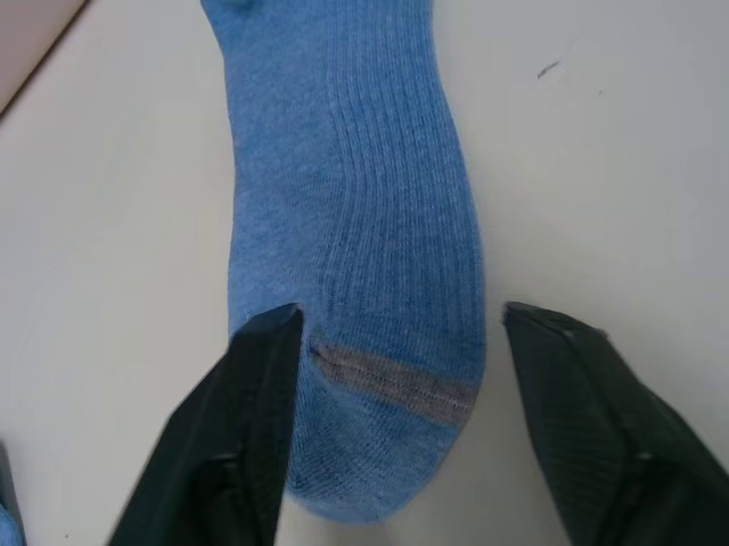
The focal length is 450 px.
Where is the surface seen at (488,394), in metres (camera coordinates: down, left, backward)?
(0.025, -0.025, -0.094)

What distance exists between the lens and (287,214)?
0.123 m

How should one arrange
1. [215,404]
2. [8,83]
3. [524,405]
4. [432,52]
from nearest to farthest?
1. [215,404]
2. [524,405]
3. [432,52]
4. [8,83]

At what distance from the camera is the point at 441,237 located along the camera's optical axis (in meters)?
0.101

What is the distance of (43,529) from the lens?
0.555 feet

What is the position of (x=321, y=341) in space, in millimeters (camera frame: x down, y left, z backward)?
(16, 10, -103)

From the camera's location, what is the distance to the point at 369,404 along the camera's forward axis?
96mm

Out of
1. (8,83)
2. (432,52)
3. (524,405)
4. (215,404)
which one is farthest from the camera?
(8,83)

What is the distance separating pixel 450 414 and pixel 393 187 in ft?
0.176

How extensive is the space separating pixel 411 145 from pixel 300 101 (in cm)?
4.1

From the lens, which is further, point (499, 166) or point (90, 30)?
point (90, 30)

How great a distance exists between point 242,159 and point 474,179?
0.073 meters

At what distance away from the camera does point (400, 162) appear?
0.110 meters

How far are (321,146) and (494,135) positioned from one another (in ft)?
0.150

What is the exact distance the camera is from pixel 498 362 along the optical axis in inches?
3.69

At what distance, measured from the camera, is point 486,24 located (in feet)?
0.398

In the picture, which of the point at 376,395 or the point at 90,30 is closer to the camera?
the point at 376,395

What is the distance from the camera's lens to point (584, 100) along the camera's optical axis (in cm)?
10.3

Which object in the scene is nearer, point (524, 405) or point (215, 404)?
point (215, 404)

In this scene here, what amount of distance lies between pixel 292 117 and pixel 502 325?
8.4cm

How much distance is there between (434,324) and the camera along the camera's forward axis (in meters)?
0.096

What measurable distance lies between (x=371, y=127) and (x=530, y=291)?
0.186ft

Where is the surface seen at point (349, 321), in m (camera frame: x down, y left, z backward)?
(0.011, 0.004, -0.102)
